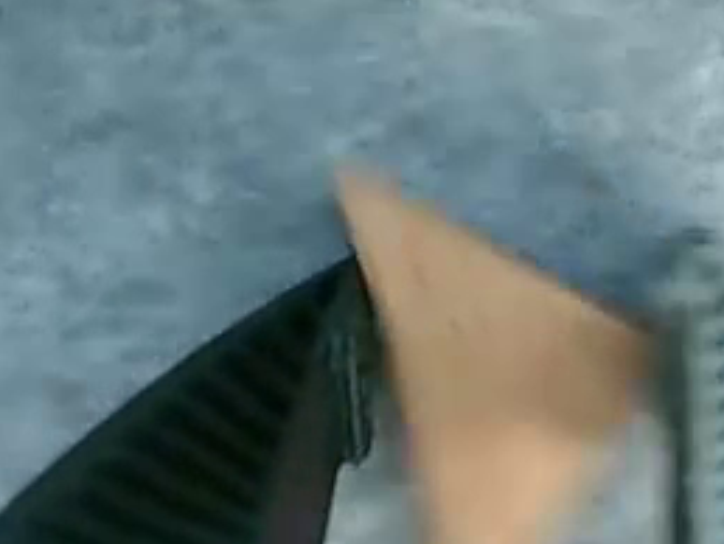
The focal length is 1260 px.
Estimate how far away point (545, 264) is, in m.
0.122
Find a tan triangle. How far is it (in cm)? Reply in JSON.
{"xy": [498, 391], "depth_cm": 11.8}
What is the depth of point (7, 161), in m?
0.118
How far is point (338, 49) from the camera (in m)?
0.119
